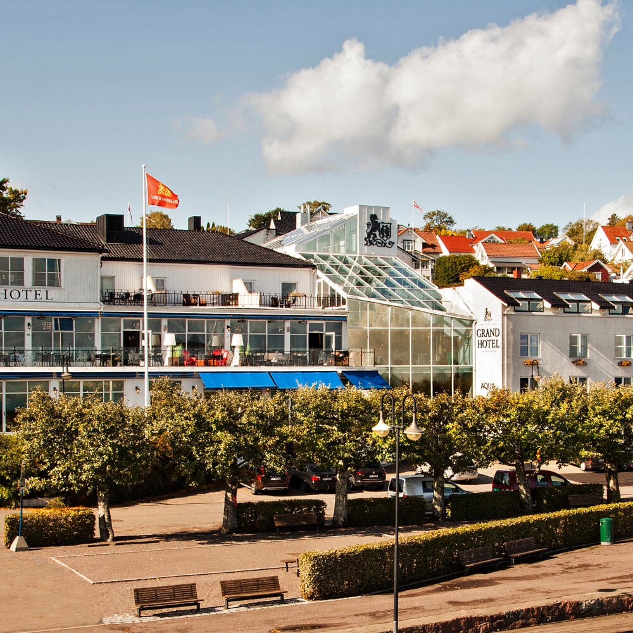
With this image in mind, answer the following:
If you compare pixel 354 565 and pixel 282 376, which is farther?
pixel 282 376

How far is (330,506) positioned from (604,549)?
1200 cm

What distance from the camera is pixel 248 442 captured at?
100 ft

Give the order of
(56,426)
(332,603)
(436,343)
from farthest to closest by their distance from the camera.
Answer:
(436,343)
(56,426)
(332,603)

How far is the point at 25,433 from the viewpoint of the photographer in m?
29.2

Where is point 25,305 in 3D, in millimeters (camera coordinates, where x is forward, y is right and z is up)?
(45188, -16106, 613)

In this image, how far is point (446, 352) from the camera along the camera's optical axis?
52062 mm

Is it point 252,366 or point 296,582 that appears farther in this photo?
point 252,366

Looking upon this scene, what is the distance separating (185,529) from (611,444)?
60.3ft

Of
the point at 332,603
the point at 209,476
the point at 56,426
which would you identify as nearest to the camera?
the point at 332,603

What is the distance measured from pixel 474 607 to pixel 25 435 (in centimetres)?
1676

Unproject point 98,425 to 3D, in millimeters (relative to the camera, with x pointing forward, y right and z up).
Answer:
(29094, -7775, -3870)

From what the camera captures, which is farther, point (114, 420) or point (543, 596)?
point (114, 420)

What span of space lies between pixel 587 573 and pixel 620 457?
1058 centimetres

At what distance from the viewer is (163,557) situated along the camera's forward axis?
89.0ft

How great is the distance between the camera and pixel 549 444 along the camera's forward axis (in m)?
34.4

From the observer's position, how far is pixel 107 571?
25094 millimetres

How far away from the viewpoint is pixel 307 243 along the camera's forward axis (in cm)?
5778

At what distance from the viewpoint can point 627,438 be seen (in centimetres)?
3603

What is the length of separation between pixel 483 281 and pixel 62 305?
26695 mm

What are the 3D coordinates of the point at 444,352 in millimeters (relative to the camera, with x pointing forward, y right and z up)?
(52000, 8168, -2319)

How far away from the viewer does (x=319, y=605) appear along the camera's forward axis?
2266 centimetres

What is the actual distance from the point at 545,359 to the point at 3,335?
33127mm
